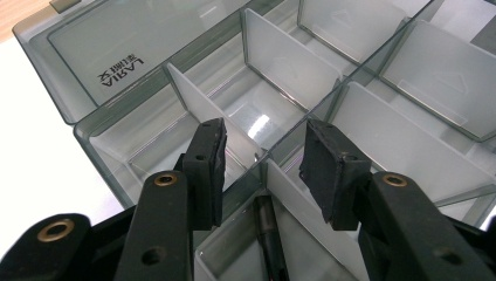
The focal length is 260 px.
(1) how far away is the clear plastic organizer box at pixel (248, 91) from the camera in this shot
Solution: 156 millimeters
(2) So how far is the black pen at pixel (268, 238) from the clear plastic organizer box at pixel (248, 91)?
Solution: 87 millimeters
